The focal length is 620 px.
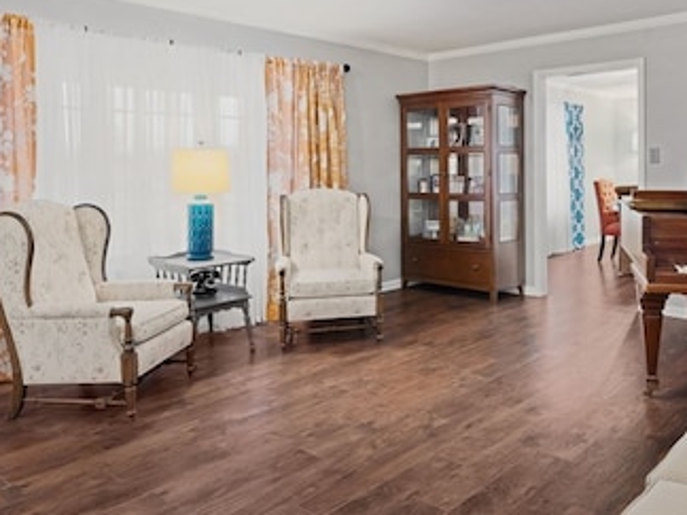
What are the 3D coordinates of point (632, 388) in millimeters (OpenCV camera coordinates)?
(1557, 699, 3243)

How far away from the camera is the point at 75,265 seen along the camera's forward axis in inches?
148

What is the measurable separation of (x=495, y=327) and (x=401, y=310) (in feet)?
3.00

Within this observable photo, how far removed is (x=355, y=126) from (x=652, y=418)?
3.70 m

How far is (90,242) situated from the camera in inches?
155

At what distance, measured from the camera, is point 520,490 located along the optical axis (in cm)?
235

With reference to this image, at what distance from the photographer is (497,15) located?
4.50 metres

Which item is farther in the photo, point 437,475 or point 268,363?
point 268,363

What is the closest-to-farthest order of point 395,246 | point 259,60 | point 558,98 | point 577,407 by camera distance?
point 577,407 < point 259,60 < point 395,246 < point 558,98

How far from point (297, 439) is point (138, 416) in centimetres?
88

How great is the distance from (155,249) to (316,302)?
118cm

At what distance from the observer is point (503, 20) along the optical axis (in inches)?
182

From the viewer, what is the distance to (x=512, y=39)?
17.5 ft

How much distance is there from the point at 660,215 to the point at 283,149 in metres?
2.99

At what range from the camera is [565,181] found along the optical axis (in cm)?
808

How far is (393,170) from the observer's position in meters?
6.04

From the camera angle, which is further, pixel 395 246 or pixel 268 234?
pixel 395 246

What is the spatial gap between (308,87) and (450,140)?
141cm

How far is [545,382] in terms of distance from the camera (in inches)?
135

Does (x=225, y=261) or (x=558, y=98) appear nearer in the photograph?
(x=225, y=261)

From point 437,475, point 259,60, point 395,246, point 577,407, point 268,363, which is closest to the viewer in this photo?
point 437,475

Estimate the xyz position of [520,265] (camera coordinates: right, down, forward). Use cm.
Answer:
(167, 7, 567)

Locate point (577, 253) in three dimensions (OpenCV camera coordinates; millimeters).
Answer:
(3232, -65, 8220)
